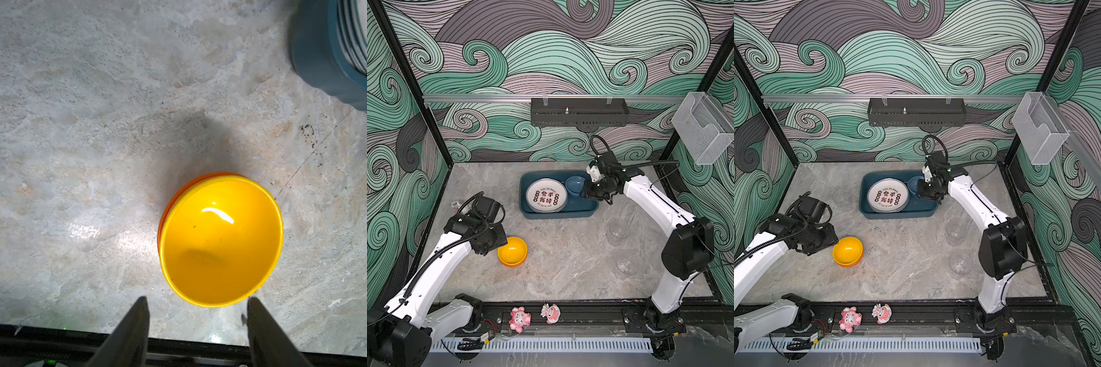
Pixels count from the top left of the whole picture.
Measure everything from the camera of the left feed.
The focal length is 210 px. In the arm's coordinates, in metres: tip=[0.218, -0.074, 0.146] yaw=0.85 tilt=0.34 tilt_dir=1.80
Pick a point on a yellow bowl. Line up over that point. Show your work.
Yellow bowl: pixel (221, 241)
Where the gripper would land: (169, 212)
Offset right in the image ~ 0.052 m
Offset up in the image ~ -0.026 m
Image right, in the arm's axes = (cos(yaw), sin(yaw)) = (cos(0.85), sin(0.85)) = (0.660, 0.751)
Image up, in the arm's axes = (-sin(yaw), cos(yaw)) = (-0.751, 0.660)
Move = offset right * image right + offset up * image up = 0.052 * (0.660, 0.751) + (-0.026) * (-0.751, 0.660) = (0.054, 0.022) m
Target = tip + move = (0.218, -0.074) + (0.054, 0.022) = (0.272, -0.052) m
Length of the move = sqrt(0.054**2 + 0.022**2) = 0.058 m
Already lined up (within 0.02 m)? 0.058 >= 0.02, so no
